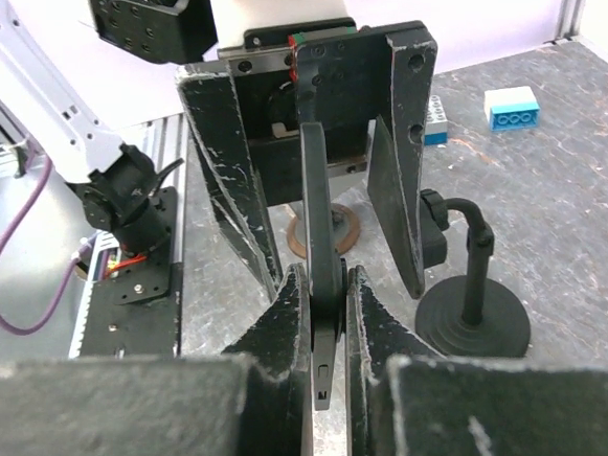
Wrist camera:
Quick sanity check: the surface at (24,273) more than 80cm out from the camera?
No
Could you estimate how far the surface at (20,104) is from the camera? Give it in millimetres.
I'd say 440mm.
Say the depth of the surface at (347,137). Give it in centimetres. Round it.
Estimated at 24cm.
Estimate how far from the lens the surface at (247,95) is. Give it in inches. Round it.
It's roughly 8in from the lens.
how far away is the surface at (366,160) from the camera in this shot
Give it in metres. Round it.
Looks like 0.25m.
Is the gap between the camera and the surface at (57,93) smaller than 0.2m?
No
